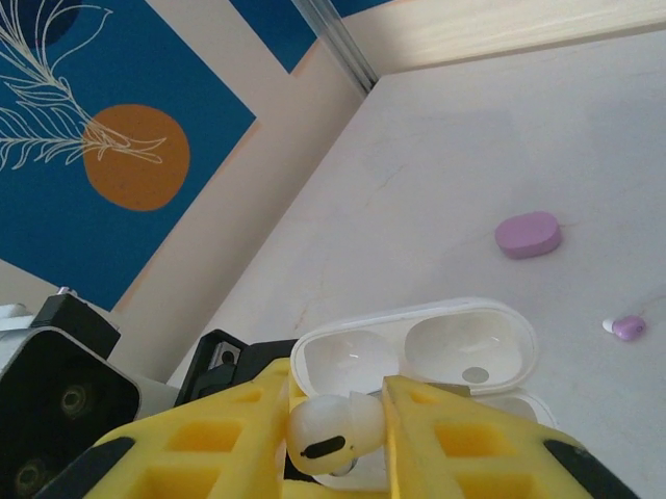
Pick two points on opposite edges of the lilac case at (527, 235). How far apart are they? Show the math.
Actual size ≈ 4.5 cm
Edge pixels: (522, 214), (533, 257)
Size in pixels = √((533 − 522)² + (257 − 214)²) = 44 px
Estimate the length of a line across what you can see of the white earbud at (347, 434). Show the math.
Actual size ≈ 1.8 cm
Edge pixels: (287, 434), (384, 434)
Size in pixels = 384 − 287 = 97 px
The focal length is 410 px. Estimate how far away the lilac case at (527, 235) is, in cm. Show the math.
Distance from the camera = focal length × actual size / size in pixels = 410 × 4.5 / 44 = 41.9 cm
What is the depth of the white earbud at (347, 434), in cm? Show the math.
Distance from the camera = focal length × actual size / size in pixels = 410 × 1.8 / 97 = 7.6 cm
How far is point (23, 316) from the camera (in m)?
0.119
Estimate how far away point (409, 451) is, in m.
0.064
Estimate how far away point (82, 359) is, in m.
0.106
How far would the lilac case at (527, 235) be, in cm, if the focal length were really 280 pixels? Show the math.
Distance from the camera = focal length × actual size / size in pixels = 280 × 4.5 / 44 = 28.6 cm
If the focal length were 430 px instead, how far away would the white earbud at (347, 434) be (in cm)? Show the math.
Distance from the camera = focal length × actual size / size in pixels = 430 × 1.8 / 97 = 8.0 cm
